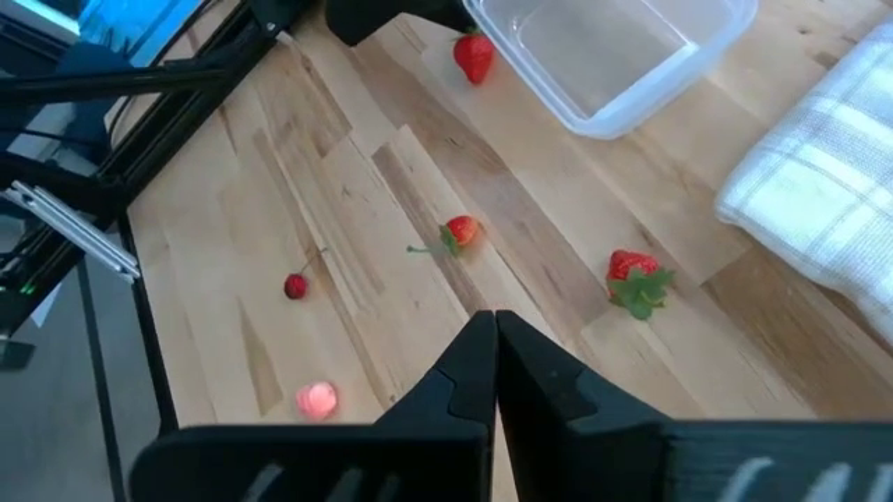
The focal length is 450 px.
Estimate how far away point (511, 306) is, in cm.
31.8
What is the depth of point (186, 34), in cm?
59.6
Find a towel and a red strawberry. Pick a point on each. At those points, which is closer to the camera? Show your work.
Towel: at (807, 190), depth ≈ 22.2 cm
Red strawberry: at (472, 49), depth ≈ 35.4 cm
Depths: 22.2 < 35.4
Closer: towel
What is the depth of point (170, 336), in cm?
47.7
